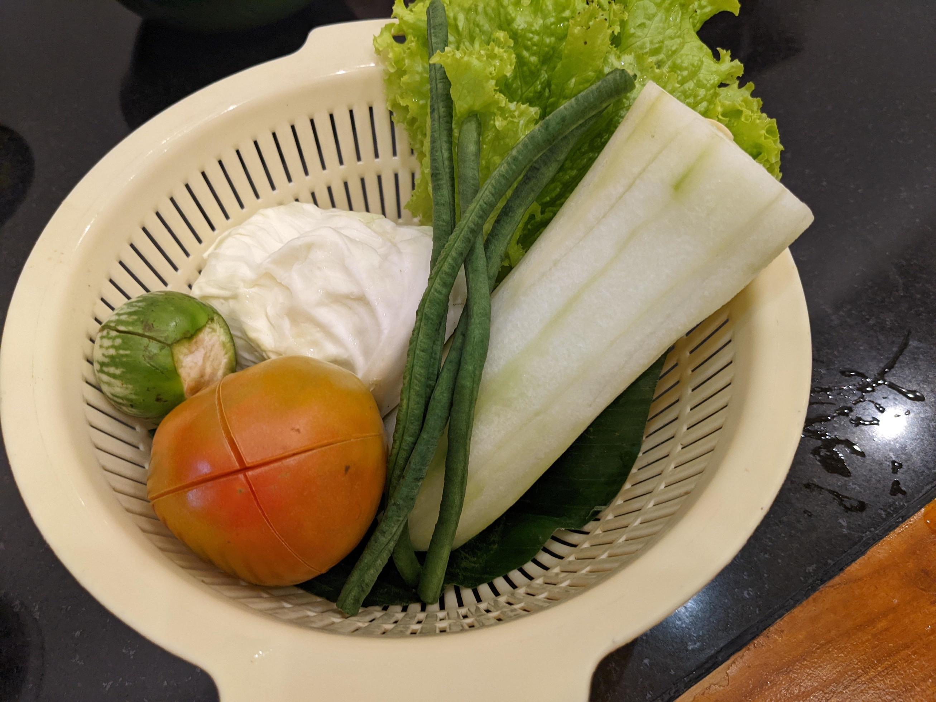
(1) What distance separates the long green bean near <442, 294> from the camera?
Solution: roughly 194mm
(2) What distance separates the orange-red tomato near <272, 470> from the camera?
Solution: roughly 191mm
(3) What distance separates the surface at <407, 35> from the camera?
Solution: roughly 241mm
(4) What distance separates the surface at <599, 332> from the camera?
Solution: roughly 211mm
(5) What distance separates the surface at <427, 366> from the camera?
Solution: roughly 198mm
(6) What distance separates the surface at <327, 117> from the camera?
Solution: roughly 265mm
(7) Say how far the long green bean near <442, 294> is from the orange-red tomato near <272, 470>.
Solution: roughly 67mm
